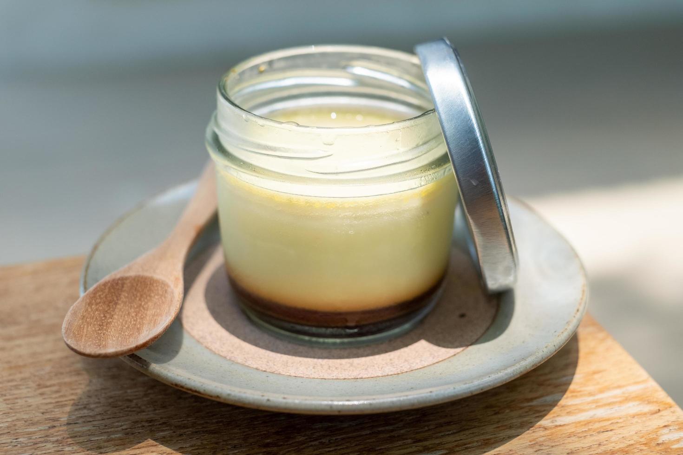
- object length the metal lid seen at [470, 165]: 7.0cm
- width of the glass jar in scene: 6.8cm
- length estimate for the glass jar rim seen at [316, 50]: 6.7cm
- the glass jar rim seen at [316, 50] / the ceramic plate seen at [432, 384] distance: 12.4cm
